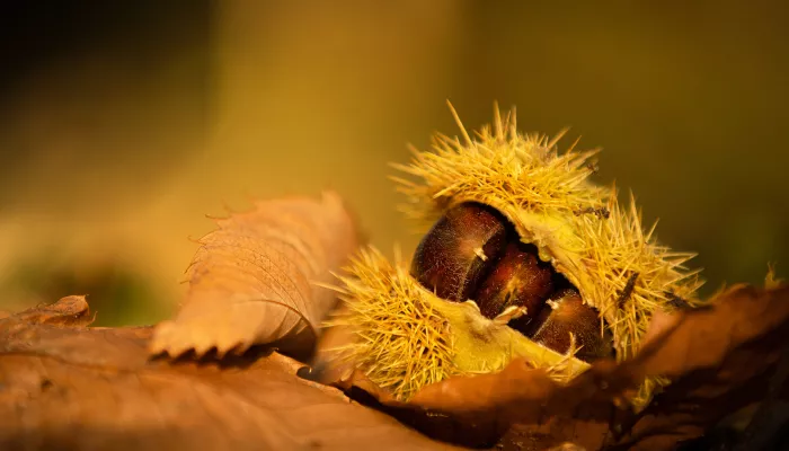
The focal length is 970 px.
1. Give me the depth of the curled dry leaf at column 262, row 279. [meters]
About 0.192m.
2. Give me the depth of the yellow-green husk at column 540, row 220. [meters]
About 0.203m.
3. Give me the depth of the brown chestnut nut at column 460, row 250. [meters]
About 0.203m.
